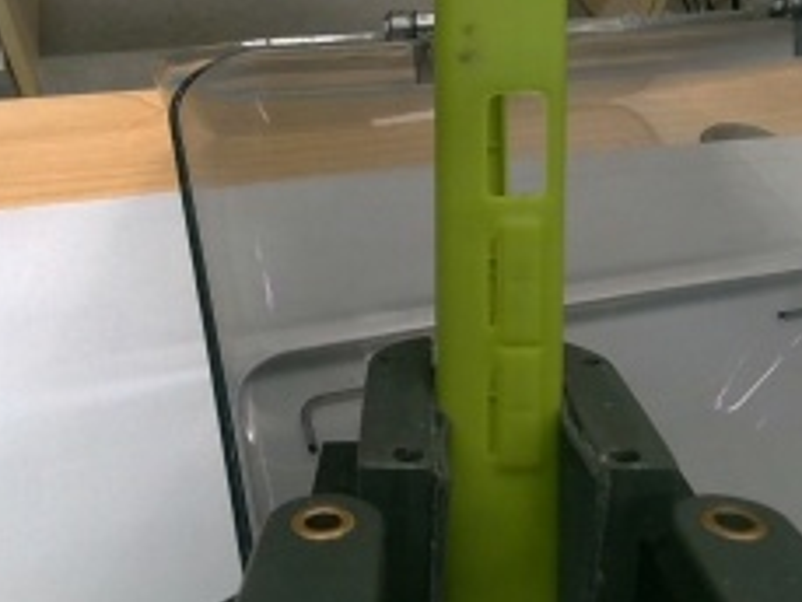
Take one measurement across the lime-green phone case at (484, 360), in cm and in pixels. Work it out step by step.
Physical size ≈ 1.5 cm
Edges: (436, 360), (562, 360)
Size in pixels = 562 − 436 = 126 px
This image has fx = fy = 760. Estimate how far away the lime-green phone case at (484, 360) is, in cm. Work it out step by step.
Depth = focal length × physical size ÷ size in pixels = 760 × 1.5 ÷ 126 = 9.0 cm
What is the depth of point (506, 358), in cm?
9.0
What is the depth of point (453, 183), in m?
0.088
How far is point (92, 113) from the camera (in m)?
0.326
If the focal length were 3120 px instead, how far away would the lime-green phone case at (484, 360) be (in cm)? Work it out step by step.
Depth = focal length × physical size ÷ size in pixels = 3120 × 1.5 ÷ 126 = 37.1 cm
